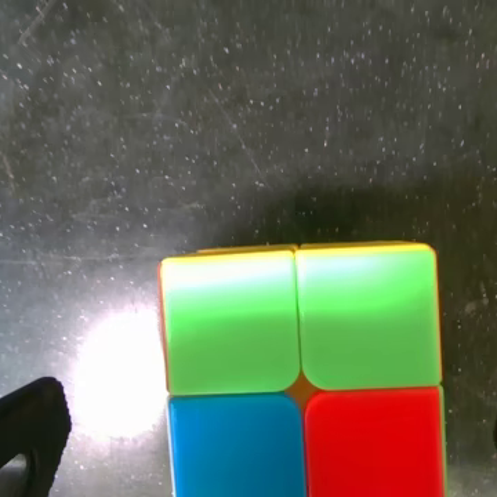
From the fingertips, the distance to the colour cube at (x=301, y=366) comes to 0.8 inches.
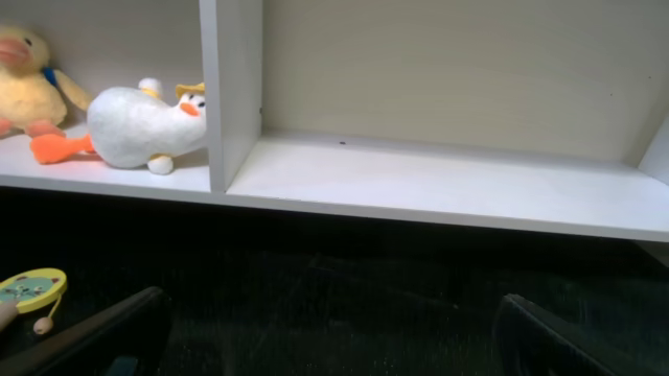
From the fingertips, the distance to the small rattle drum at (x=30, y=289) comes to 12.4 inches.
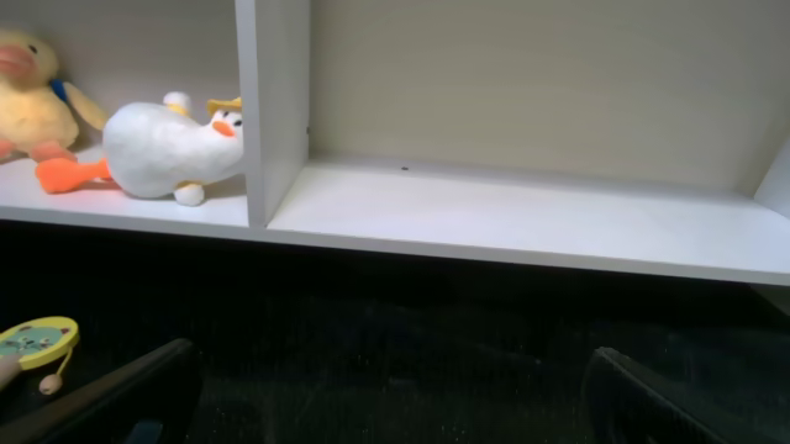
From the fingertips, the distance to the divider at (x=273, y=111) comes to 9.5 inches.
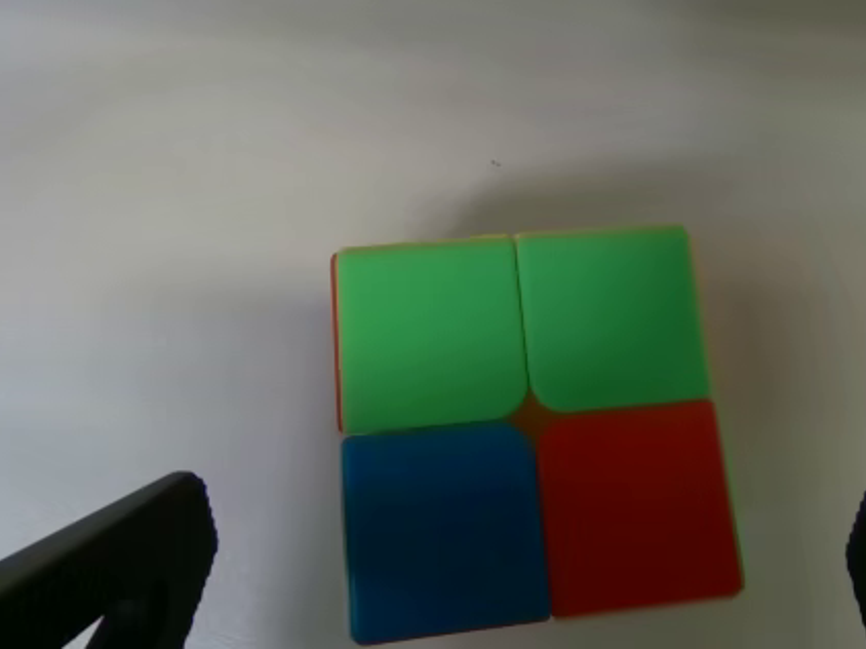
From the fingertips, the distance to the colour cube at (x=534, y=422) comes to 0.5 inches.
